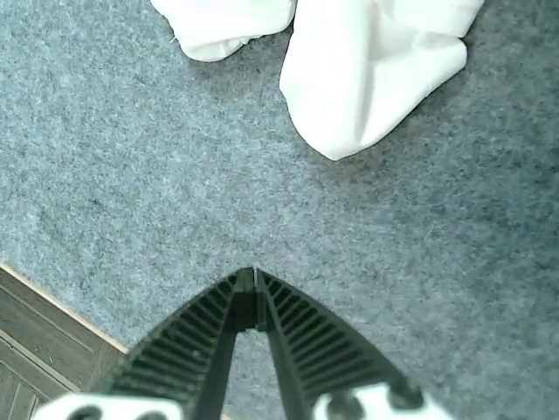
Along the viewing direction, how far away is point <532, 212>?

around 17.6 cm

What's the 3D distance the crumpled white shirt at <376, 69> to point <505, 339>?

around 13.8 cm

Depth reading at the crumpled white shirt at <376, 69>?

around 17.4 cm

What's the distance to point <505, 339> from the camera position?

around 18.4 cm

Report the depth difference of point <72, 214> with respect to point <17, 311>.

around -98.1 cm

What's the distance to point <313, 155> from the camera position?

around 20.6 cm

